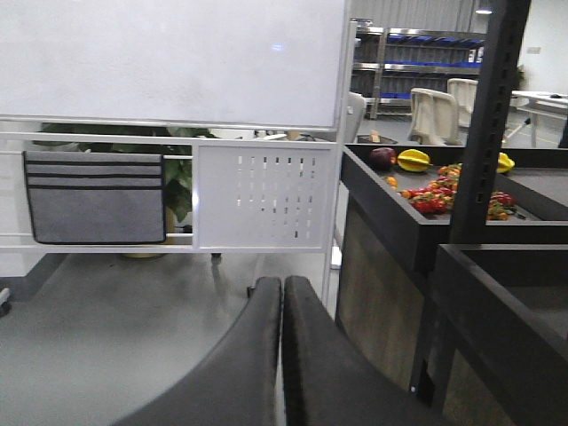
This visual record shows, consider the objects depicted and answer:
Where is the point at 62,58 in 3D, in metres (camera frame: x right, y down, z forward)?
(-0.620, -0.401, 1.257)

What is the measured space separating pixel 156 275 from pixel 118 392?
78.6cm

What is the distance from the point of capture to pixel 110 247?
143.1 cm

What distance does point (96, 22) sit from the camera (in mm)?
1241

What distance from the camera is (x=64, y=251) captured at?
4.631 ft

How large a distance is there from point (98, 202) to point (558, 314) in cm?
122.8

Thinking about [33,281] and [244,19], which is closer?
[244,19]

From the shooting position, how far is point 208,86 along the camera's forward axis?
1.317 m

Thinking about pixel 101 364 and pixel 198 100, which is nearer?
pixel 198 100

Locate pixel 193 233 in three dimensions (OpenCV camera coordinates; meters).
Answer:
(-0.294, 0.114, 1.463)

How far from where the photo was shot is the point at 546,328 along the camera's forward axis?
514mm

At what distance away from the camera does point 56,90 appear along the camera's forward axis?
128.1 cm

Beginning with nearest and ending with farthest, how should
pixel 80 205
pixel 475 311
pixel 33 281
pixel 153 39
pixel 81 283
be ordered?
1. pixel 475 311
2. pixel 153 39
3. pixel 80 205
4. pixel 33 281
5. pixel 81 283

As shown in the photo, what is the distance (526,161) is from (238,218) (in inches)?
41.14

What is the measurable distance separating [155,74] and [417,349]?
1.012 m

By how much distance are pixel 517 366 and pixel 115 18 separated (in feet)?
4.109

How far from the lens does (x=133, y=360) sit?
155.7 cm

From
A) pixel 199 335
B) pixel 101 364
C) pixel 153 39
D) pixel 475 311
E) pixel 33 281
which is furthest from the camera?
pixel 33 281

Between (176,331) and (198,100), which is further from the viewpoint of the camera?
(176,331)

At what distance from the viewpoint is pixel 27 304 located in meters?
1.847

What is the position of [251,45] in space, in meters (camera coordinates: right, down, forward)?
(-0.088, -0.453, 1.297)

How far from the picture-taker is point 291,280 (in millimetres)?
113

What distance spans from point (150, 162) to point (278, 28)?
1.820ft
